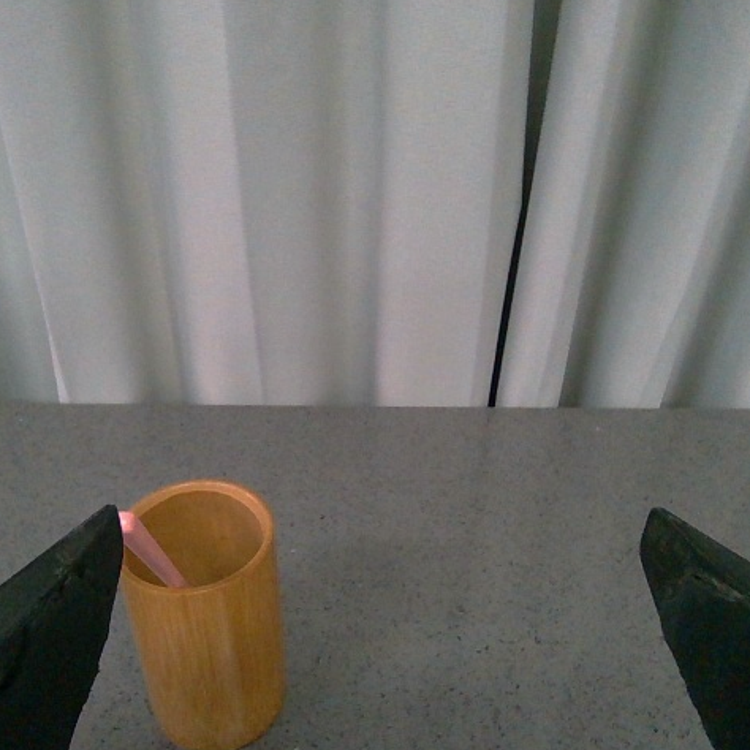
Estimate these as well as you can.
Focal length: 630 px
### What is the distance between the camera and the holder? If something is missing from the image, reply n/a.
The distance from the camera to the holder is 28.3 cm.

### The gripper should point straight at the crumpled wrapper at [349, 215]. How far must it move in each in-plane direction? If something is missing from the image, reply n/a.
n/a

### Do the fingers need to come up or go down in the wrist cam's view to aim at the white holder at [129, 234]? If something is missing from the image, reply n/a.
n/a

